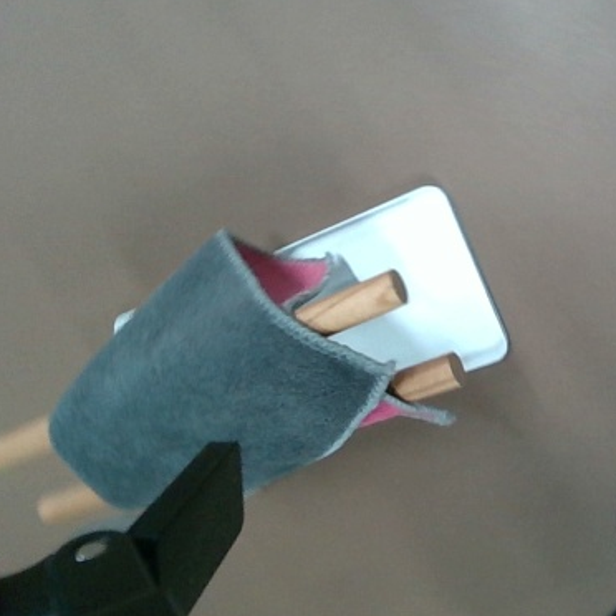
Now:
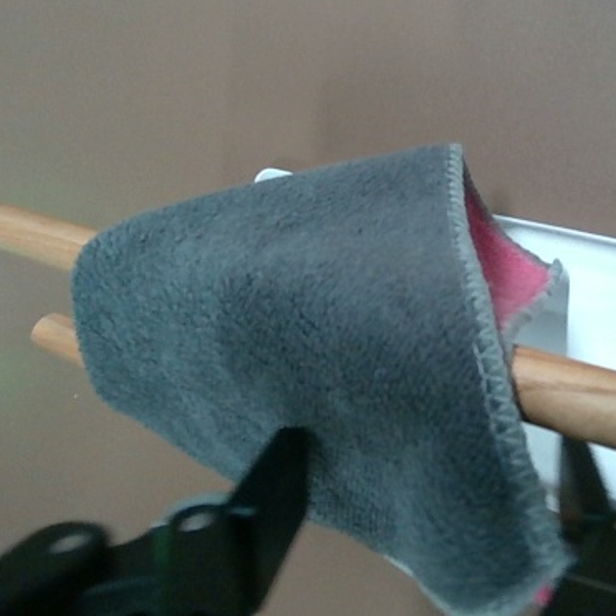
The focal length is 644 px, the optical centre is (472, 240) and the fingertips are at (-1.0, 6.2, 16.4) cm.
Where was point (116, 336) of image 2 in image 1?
[103, 455]
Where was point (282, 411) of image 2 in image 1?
[214, 422]
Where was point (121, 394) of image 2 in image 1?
[127, 489]
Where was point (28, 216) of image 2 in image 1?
out of view
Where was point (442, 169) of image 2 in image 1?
[220, 250]
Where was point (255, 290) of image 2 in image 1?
[160, 373]
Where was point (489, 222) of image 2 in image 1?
[272, 258]
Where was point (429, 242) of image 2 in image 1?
[234, 292]
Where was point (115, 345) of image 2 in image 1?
[104, 462]
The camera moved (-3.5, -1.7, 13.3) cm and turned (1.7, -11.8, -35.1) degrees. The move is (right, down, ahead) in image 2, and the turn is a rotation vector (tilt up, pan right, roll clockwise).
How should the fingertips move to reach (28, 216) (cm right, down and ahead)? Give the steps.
Same point in image 1: out of view, so can't triangulate
Estimated depth ≈ 20.5 cm
Right of the camera ≈ -14.3 cm
Down from the camera ≈ -0.8 cm
Offset = (right, down, depth) − fingertips = (-14.3, -0.8, 20.5) − (-1.0, 6.2, 16.4) = (-13.3, -7.0, 4.1) cm
Would the fingertips close on that exact spot? no
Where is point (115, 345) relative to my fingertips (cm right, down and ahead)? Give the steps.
Same point in image 1: (104, 462)
Lens distortion: small
Corrected for the turn = (104, 462) rotated by (-1.7, 11.8, 35.1) degrees = (198, 267)
Shift in x = 198 − 115 = 83 px
Pixels from centre = 198 − 472 = -274 px
Depth = (focal length × move right − pixels from centre × move ahead) / shift = (644 × (-3.5) − (-274) × 13.3) / 83 = (-2254 − (-3644.2)) / 83 = 1390.2 / 83 = 16.7 cm
Right of the camera = (x − centre x) × depth / focal length = (115 − 472) × 16.7 / 644 = -9.3 cm
Down from the camera = (y − centre y) × depth / focal length = (345 − 240) × 16.7 / 644 = 2.7 cm
Offset = (right, down, depth) − fingertips = (-9.3, 2.7, 16.7) − (-1.0, 6.2, 16.4) = (-8.3, -3.5, 0.3) cm
Would the fingertips close on that exact spot? no
